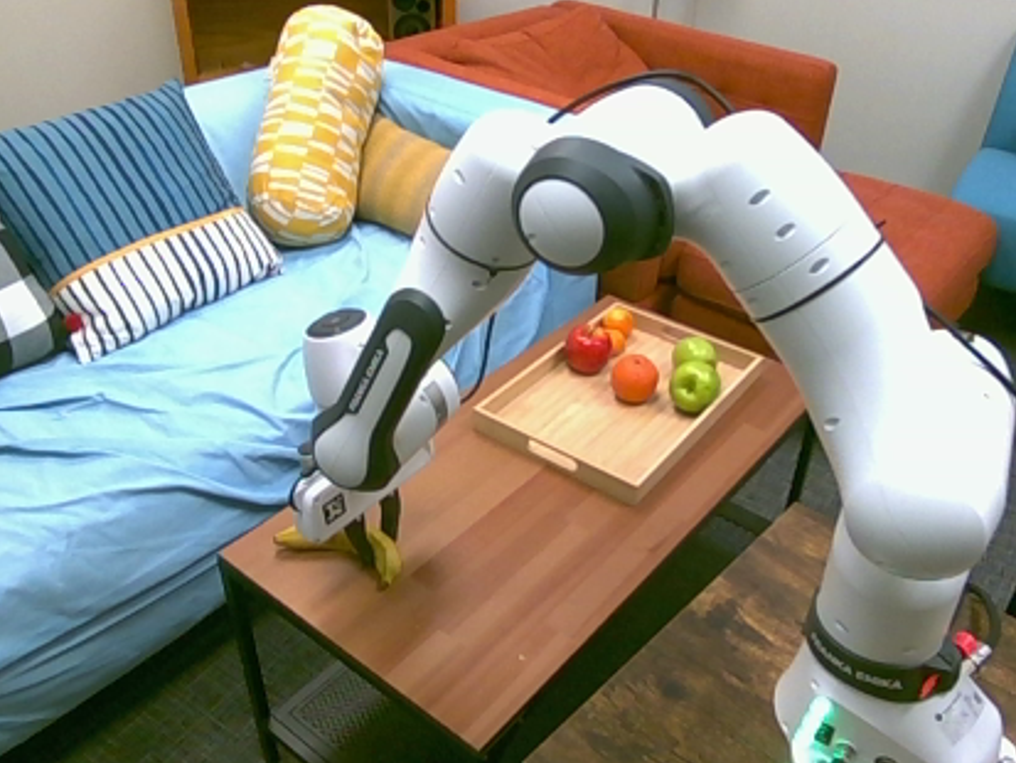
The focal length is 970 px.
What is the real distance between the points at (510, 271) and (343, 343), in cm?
24.6
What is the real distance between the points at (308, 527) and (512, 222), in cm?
47.6
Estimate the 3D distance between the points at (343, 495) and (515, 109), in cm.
52.2
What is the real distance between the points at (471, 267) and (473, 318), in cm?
5.2
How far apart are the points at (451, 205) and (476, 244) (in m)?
0.04
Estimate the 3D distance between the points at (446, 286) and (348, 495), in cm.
37.5
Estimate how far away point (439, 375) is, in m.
1.03
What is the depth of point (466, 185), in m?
0.82
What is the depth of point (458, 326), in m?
0.87
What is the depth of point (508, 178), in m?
0.79
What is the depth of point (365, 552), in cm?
120.2
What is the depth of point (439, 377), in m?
1.03
